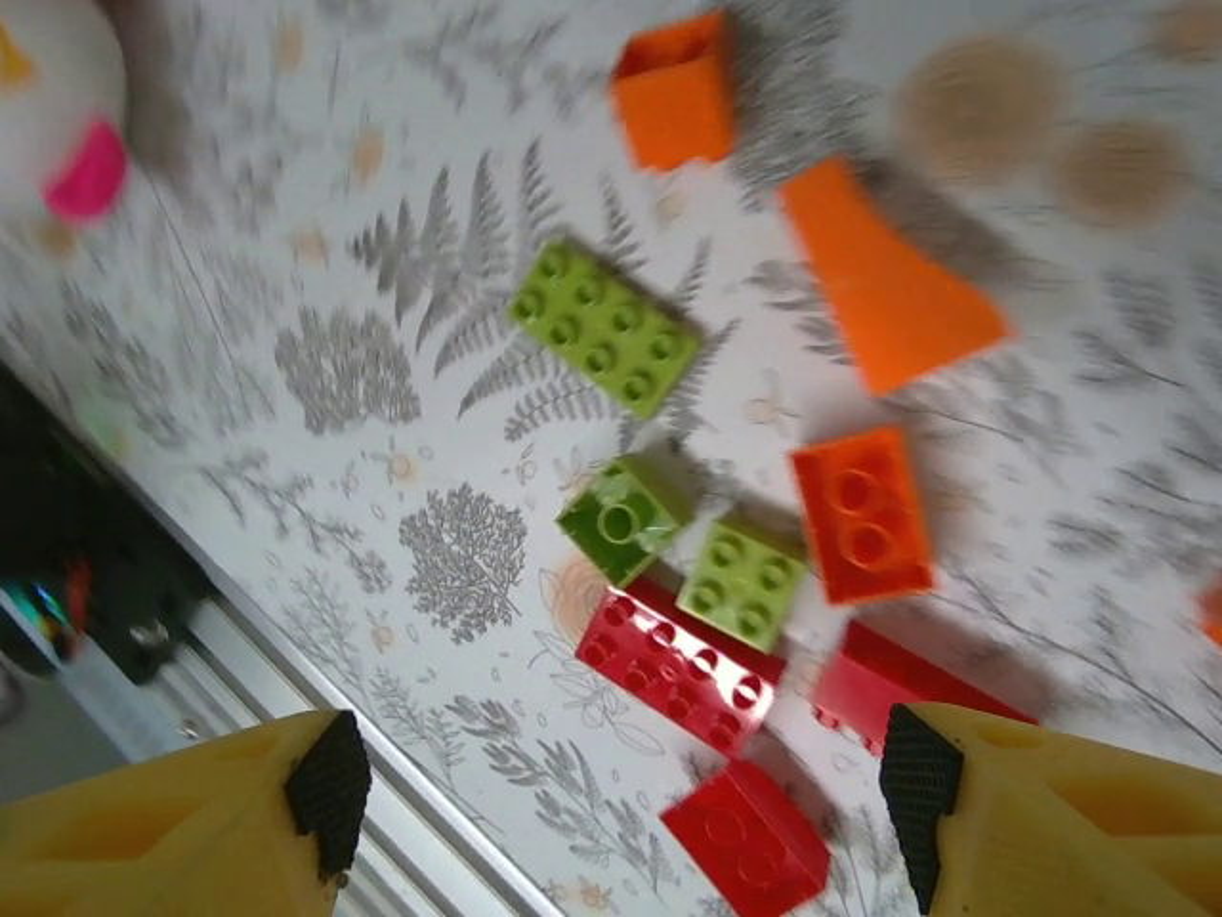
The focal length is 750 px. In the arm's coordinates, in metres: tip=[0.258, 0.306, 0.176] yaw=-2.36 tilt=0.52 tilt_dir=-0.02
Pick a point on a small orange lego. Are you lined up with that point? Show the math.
Small orange lego: at (673, 94)
Going straight down, the gripper lands at: (799, 536)
Error right in the image ~ -0.033 m
Error up in the image ~ 0.131 m
Image right, in the arm's axes = (cos(yaw), sin(yaw)) = (cos(-2.36), sin(-2.36)) = (-0.710, -0.704)
Image up, in the arm's axes = (-sin(yaw), cos(yaw)) = (0.704, -0.710)
Move = error right * image right + error up * image up = -0.033 * (-0.710, -0.704) + 0.131 * (0.704, -0.710) = (0.116, -0.070) m
Target = tip + move = (0.258, 0.306) + (0.116, -0.070) = (0.374, 0.236) m
Distance to move = sqrt(0.116**2 + (-0.070)**2) = 0.135 m
Lined up (within 0.02 m)? 0.135 >= 0.02, so no
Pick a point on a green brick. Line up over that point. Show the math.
Green brick: at (587, 316)
Going straight down, the gripper lands at: (799, 536)
Error right in the image ~ -0.070 m
Error up in the image ~ 0.072 m
Image right, in the arm's axes = (cos(yaw), sin(yaw)) = (cos(-2.36), sin(-2.36)) = (-0.710, -0.704)
Image up, in the arm's axes = (-sin(yaw), cos(yaw)) = (0.704, -0.710)
Move = error right * image right + error up * image up = -0.070 * (-0.710, -0.704) + 0.072 * (0.704, -0.710) = (0.100, -0.002) m
Target = tip + move = (0.258, 0.306) + (0.100, -0.002) = (0.358, 0.304) m
Distance to move = sqrt(0.100**2 + (-0.002)**2) = 0.100 m
Lined up before the move (within 0.02 m)? 0.100 >= 0.02, so no
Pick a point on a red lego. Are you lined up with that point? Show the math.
Red lego: at (694, 673)
Going straight down, the gripper lands at: (799, 536)
Error right in the image ~ -0.032 m
Error up in the image ~ -0.043 m
Image right, in the arm's axes = (cos(yaw), sin(yaw)) = (cos(-2.36), sin(-2.36)) = (-0.710, -0.704)
Image up, in the arm's axes = (-sin(yaw), cos(yaw)) = (0.704, -0.710)
Move = error right * image right + error up * image up = -0.032 * (-0.710, -0.704) + (-0.043) * (0.704, -0.710) = (-0.008, 0.053) m
Target = tip + move = (0.258, 0.306) + (-0.008, 0.053) = (0.250, 0.359) m
Distance to move = sqrt((-0.008)**2 + 0.053**2) = 0.054 m
Lined up (within 0.02 m)? 0.054 >= 0.02, so no
